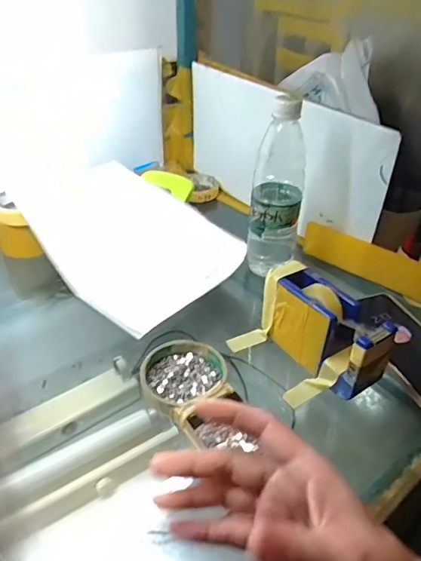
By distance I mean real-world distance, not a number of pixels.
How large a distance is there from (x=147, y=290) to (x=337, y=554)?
405 mm

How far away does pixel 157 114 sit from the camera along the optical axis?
783 mm

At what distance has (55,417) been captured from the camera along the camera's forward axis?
1.873 feet

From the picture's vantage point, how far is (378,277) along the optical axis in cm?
59.6

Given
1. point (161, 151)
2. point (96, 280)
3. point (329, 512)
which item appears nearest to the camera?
point (329, 512)

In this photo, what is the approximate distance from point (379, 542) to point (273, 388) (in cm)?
42.4

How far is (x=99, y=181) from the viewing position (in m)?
0.69

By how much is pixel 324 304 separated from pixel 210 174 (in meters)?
0.52

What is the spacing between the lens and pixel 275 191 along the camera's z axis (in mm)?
580

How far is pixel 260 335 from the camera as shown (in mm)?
491

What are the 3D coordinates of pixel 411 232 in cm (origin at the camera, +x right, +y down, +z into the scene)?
(28.8, -6.9, 61.3)

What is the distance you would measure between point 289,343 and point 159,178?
370 mm

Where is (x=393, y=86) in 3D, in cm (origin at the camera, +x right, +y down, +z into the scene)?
(27.3, -28.9, 63.6)

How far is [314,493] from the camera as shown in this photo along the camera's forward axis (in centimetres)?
23.1

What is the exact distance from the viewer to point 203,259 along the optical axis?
59.0 centimetres

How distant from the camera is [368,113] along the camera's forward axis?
576 mm

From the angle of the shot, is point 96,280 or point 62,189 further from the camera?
point 62,189

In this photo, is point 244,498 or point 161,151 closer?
point 244,498

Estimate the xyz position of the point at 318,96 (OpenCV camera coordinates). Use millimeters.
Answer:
(169, -286, 666)

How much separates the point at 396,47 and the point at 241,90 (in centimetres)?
23.3

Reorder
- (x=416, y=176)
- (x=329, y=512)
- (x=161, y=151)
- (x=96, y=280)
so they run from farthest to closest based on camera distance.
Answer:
1. (x=161, y=151)
2. (x=416, y=176)
3. (x=96, y=280)
4. (x=329, y=512)

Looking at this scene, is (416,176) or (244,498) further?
(416,176)

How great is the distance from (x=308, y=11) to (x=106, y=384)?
0.69 metres
